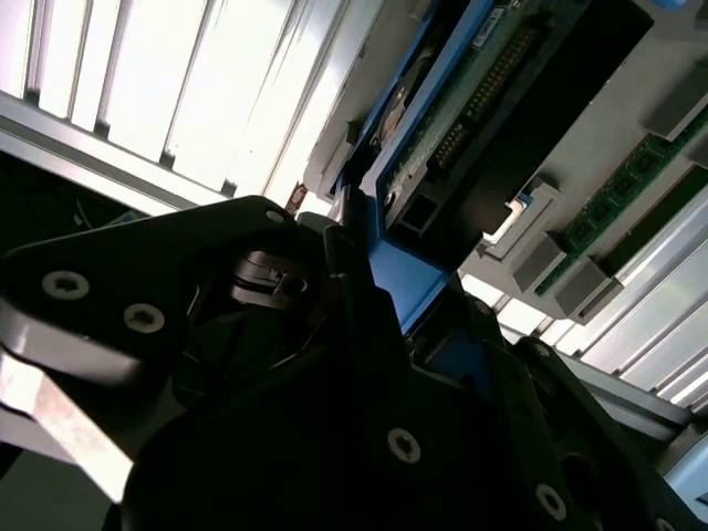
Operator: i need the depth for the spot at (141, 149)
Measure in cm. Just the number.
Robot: 26.0
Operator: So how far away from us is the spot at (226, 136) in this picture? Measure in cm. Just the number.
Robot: 25.5
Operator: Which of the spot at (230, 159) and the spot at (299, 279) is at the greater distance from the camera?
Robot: spot at (230, 159)
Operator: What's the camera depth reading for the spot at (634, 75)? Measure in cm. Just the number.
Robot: 22.2
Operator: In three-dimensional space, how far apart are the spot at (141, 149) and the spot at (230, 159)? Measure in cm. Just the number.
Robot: 5.4
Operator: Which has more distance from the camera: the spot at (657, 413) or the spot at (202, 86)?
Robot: spot at (657, 413)
